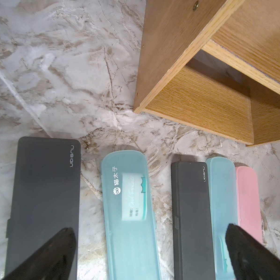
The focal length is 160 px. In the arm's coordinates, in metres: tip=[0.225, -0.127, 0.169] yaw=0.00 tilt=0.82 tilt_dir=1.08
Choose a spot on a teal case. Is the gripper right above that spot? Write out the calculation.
Teal case: pixel (220, 194)
Spot straight below the gripper: (104, 206)
Error right in the picture ~ 0.227 m
Error up in the picture ~ 0.010 m
Picture right, in the arm's axes = (cos(yaw), sin(yaw)) = (cos(0.00), sin(0.00)) = (1.000, 0.000)
Picture up, in the arm's axes = (-sin(yaw), cos(yaw)) = (0.000, 1.000)
Move = error right * picture right + error up * picture up = 0.227 * (1.000, 0.000) + 0.010 * (0.000, 1.000) = (0.227, 0.010) m
New position = tip + move = (0.225, -0.127) + (0.227, 0.010) = (0.452, -0.117) m
Length of the move = sqrt(0.227**2 + 0.010**2) = 0.227 m
Lined up (within 0.02 m)? 0.227 >= 0.02, so no
